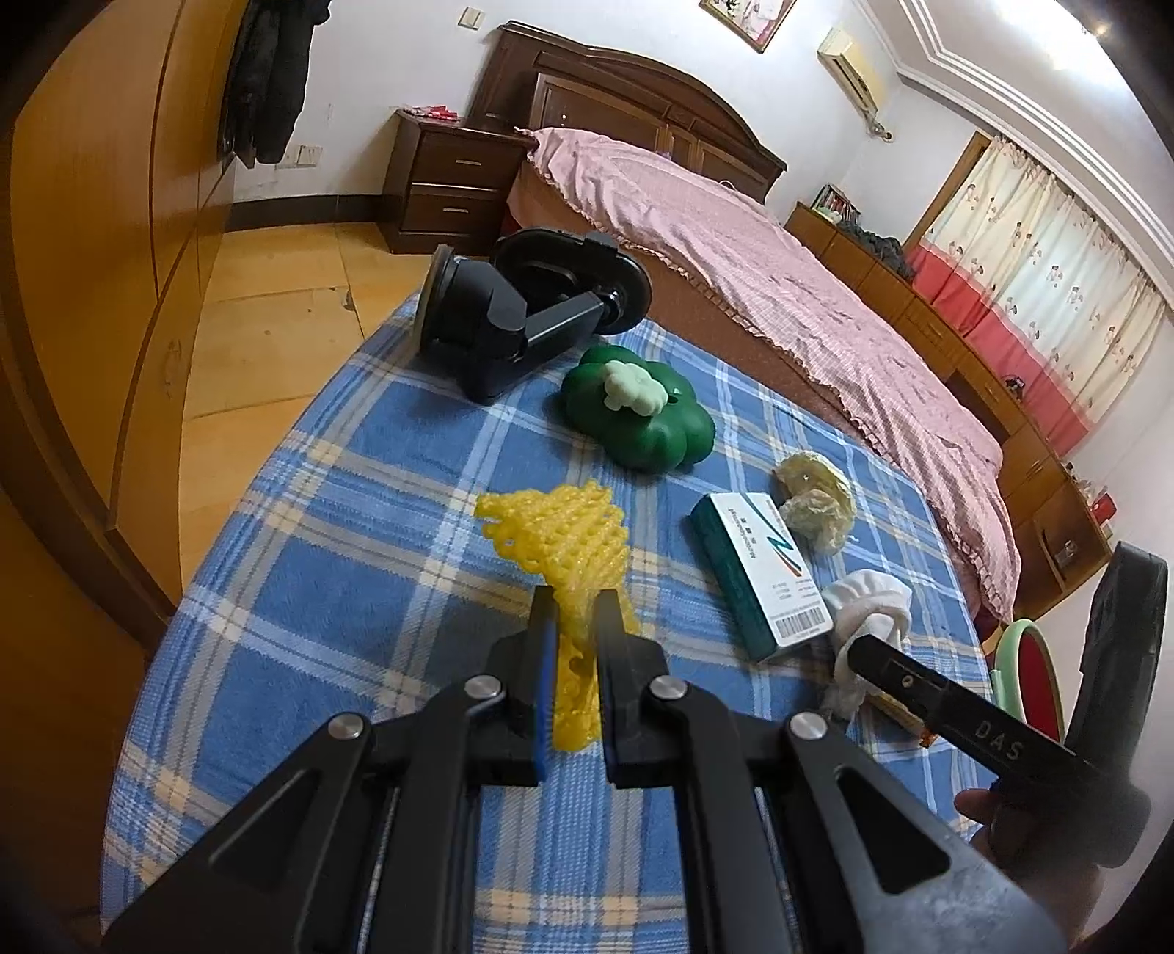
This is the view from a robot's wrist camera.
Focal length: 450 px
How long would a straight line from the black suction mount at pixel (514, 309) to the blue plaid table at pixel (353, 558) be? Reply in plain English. Close to 0.142 meters.
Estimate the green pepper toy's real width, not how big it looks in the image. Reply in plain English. My estimate is 0.090 meters.
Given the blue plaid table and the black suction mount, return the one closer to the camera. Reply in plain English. The blue plaid table, it seems.
